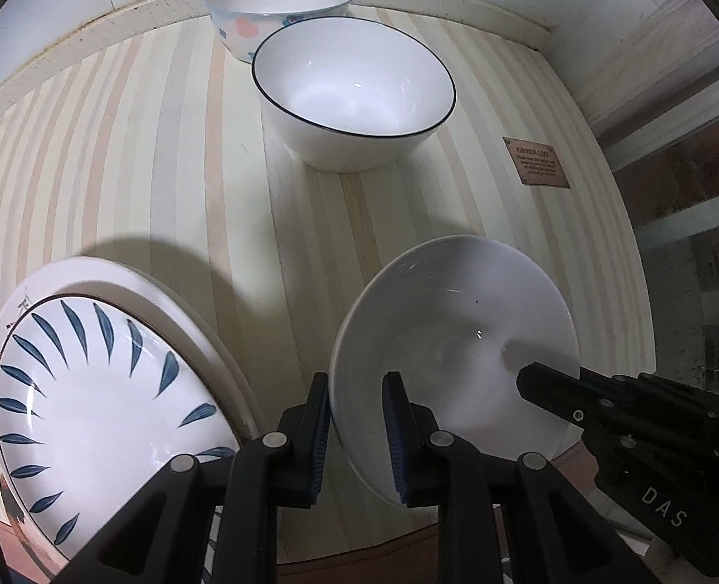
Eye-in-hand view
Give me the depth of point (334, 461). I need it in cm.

I'd say 16.2 cm.

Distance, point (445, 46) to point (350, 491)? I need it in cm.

About 41.0 cm.

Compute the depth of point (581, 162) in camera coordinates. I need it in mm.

It's roughly 263 mm from the lens.

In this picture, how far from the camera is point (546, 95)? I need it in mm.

About 274 mm.

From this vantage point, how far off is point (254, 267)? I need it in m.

Maybe 0.170 m.

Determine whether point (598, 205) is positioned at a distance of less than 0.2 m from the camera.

no

